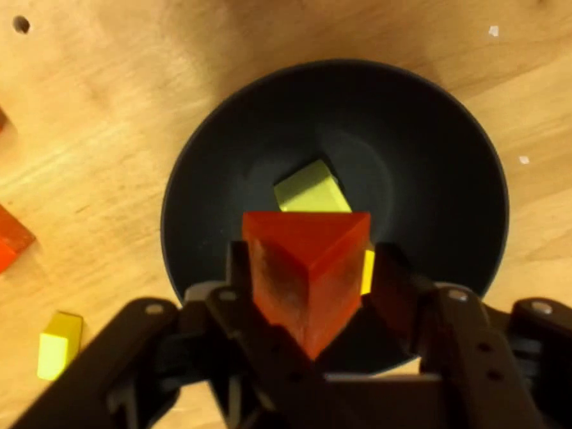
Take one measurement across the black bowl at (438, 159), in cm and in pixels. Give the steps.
Real span ≈ 15.7 cm
Opposite edges: (169, 180), (503, 176)
Span in the image = √((503 − 169)² + (180 − 176)²) = 334 px
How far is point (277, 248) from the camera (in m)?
0.150
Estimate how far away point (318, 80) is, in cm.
22.8
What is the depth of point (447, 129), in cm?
22.8
